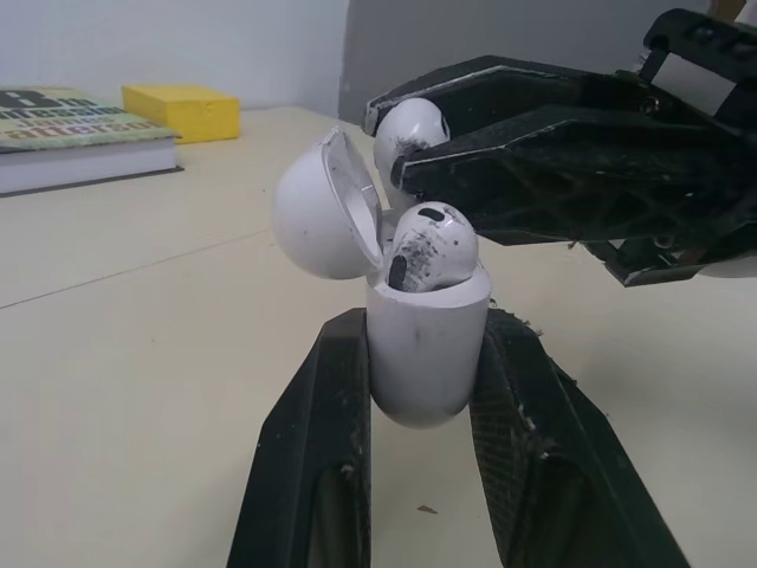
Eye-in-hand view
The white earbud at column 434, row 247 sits 3 inches from the camera.
